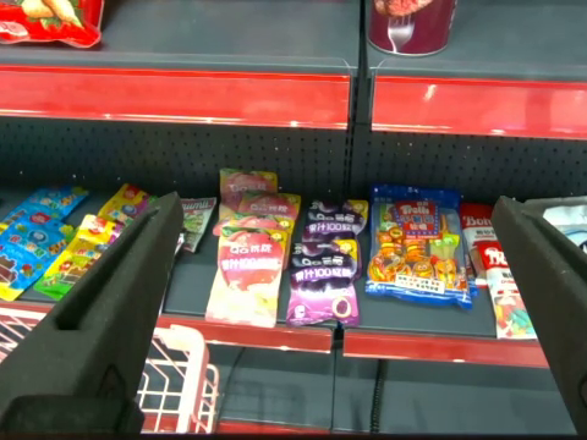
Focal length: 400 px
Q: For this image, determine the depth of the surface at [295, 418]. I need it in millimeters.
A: It's about 918 mm away.
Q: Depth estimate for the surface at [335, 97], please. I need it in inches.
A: Maybe 13.6 in.
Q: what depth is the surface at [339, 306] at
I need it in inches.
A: 24.2 in.
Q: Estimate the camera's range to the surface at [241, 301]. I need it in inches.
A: Estimated at 24.8 in.
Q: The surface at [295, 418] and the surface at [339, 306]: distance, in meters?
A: approx 0.447 m
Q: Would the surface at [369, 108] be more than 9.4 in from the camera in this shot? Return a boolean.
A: true
